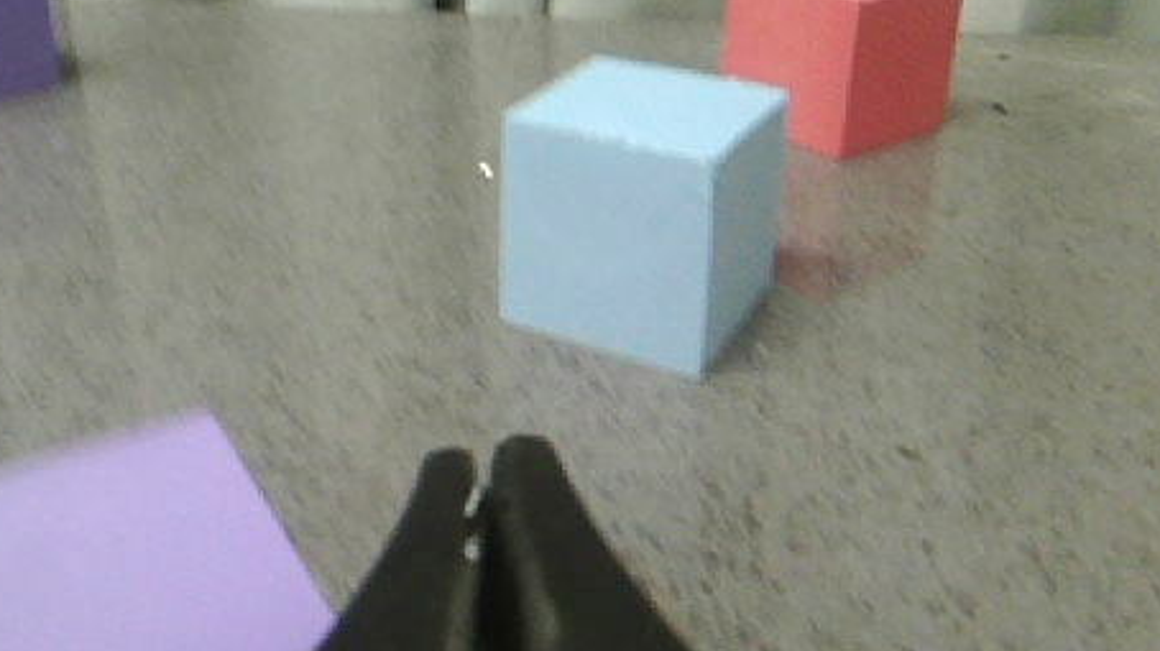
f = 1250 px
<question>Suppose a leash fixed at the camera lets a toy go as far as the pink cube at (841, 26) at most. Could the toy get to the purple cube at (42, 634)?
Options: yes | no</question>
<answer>yes</answer>
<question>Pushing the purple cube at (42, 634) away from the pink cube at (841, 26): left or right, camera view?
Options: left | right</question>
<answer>left</answer>
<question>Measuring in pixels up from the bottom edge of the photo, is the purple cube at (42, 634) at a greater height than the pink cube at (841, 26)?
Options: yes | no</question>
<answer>no</answer>
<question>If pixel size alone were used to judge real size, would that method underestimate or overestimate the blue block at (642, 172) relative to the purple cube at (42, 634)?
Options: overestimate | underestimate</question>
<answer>underestimate</answer>
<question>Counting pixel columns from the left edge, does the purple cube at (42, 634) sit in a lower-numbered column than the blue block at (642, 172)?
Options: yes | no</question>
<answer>yes</answer>
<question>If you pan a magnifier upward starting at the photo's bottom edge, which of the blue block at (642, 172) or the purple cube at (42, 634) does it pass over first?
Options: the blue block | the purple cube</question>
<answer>the purple cube</answer>
